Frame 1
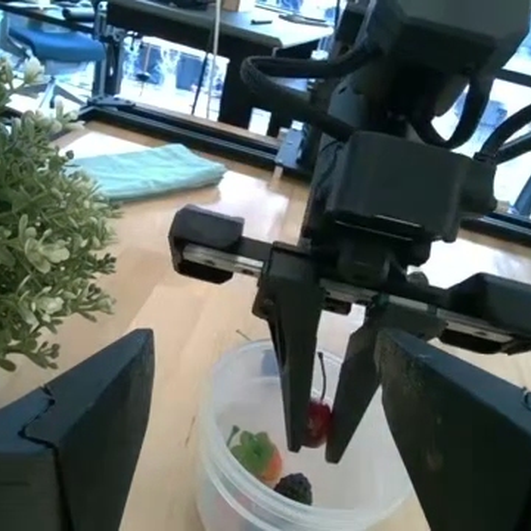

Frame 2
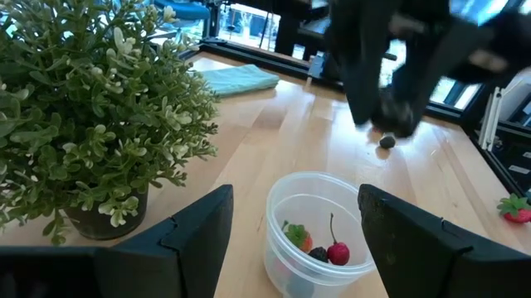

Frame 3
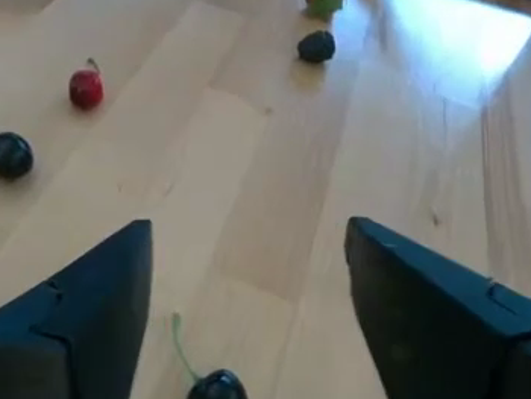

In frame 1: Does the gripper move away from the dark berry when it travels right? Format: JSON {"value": false}
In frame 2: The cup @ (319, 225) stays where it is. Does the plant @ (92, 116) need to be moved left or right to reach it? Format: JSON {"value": "right"}
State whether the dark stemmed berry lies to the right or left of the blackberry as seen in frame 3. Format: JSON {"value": "left"}
